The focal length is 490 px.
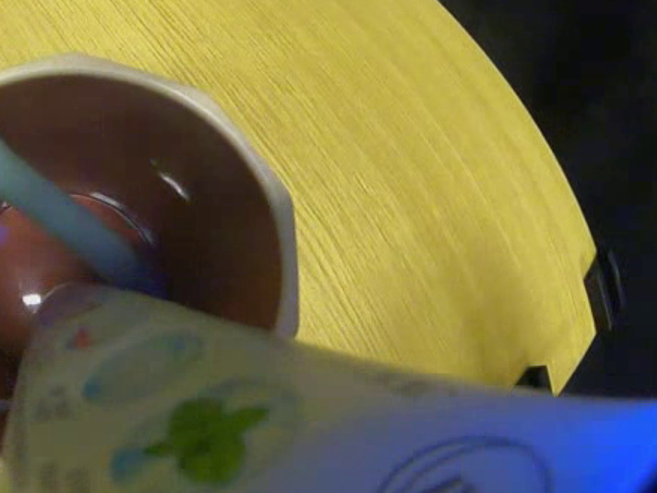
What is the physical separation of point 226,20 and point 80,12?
164 millimetres

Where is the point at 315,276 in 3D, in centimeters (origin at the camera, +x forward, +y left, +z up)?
(44.0, 1.2, -3.0)

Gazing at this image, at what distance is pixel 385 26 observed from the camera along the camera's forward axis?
62.8 cm

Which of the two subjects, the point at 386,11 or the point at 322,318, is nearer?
the point at 322,318

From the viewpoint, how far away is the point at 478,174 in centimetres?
65.2

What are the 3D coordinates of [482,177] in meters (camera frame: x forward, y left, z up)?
(0.658, -0.230, 0.097)

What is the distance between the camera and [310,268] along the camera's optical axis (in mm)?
440

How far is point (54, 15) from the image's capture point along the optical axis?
34.7 cm

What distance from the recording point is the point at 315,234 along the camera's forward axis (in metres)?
0.451

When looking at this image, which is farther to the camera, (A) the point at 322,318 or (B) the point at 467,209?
(B) the point at 467,209

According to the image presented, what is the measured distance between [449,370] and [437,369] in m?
0.023

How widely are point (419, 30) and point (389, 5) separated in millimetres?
62

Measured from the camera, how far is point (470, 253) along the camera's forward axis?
59.3cm

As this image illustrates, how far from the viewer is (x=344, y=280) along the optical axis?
18.13 inches

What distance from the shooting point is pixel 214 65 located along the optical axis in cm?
43.9

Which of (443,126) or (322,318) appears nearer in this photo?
(322,318)

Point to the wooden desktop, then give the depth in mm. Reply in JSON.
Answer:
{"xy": [347, 104], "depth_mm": 530}

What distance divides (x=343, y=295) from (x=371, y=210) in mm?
108
